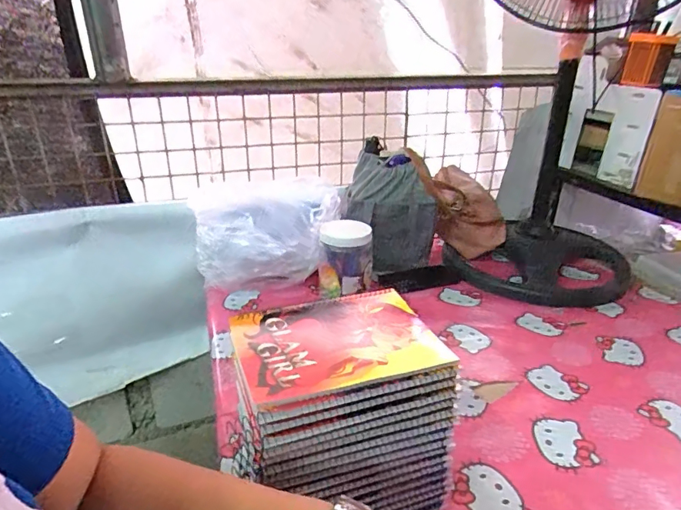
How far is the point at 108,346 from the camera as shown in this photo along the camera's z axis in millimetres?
1012

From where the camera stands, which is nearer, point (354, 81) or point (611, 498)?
point (611, 498)

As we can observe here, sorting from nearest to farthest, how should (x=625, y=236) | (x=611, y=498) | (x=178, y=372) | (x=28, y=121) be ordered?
(x=611, y=498), (x=28, y=121), (x=178, y=372), (x=625, y=236)

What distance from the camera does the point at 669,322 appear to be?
849 millimetres

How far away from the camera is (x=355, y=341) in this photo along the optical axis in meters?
0.48

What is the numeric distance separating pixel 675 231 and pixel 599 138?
543mm

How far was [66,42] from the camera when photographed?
978 mm

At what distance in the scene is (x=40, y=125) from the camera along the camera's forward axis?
35.59 inches

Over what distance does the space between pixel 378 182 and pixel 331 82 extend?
0.860 ft

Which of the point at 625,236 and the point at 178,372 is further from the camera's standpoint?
the point at 625,236

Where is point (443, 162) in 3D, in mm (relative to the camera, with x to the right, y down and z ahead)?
(274, -245, 1235)

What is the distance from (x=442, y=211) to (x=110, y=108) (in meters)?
0.71

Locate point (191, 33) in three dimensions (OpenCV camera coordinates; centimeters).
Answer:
(-35.4, -52.9, 111.6)

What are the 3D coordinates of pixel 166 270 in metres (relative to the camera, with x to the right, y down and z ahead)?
(-0.377, 0.033, 1.012)

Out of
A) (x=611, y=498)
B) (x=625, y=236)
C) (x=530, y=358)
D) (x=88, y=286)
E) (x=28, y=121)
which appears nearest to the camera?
(x=611, y=498)

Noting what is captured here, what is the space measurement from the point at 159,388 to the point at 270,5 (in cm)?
98.6

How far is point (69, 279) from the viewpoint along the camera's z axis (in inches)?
38.58

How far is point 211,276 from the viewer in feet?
3.11

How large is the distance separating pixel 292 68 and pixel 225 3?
8.21 inches

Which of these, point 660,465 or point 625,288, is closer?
point 660,465

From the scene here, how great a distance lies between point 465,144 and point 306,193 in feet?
1.60

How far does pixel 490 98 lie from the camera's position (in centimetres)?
153.1

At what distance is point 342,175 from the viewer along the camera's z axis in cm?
112.7
